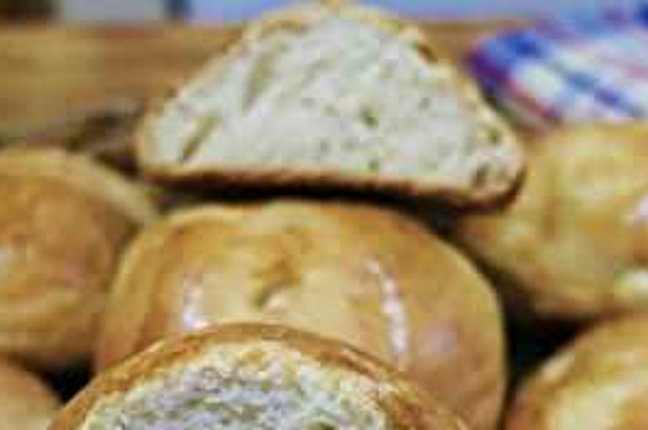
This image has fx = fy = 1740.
Q1. Distance of the round bread roll near <321, 294> relative to the point at <514, 277>? A rough figure will do.
A1. 74 millimetres

Q2. Distance of the point at <551, 216> relative to the point at <402, 189>? A rough figure will do.
A2. 46 millimetres

Q3. From the camera, how far is the round bread roll near <321, 294>? A rough figure will do.
A3. 375 millimetres

Q4. How far does the camera sit from the point at <402, 189>? A rough figure will do.
A4. 400 millimetres

